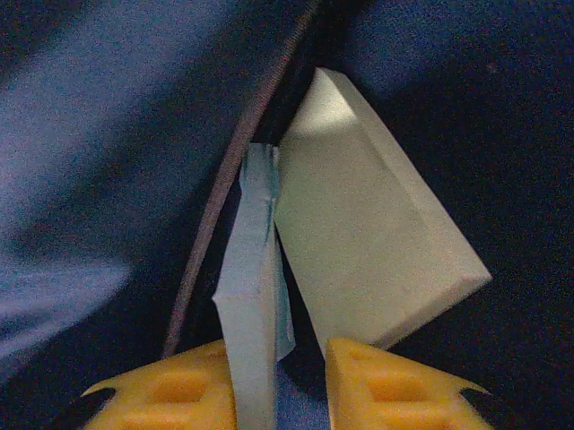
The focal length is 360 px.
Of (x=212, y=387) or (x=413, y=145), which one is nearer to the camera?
(x=212, y=387)

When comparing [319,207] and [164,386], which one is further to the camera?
[319,207]

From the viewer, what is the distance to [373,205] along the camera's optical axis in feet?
0.280

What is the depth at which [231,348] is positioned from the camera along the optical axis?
0.060 metres

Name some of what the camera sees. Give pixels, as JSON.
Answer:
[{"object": "pale cream block", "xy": [369, 242]}, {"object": "pale blue strip", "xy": [256, 296]}]

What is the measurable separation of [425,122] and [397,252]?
4.0 centimetres

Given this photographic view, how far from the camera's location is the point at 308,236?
101 mm

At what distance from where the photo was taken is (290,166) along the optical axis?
0.108 metres

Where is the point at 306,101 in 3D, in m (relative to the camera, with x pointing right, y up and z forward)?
(0.006, 0.034, 0.103)

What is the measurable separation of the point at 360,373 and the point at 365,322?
0.017 metres

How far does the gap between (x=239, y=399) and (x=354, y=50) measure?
0.095 metres

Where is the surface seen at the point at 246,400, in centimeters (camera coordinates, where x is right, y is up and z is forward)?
(-0.8, -3.4, 6.5)

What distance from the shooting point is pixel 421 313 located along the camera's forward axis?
3.01 inches

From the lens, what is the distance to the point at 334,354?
79mm

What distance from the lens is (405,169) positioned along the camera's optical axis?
86mm

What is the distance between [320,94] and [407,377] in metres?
0.074

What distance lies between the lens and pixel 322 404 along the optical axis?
0.106 meters
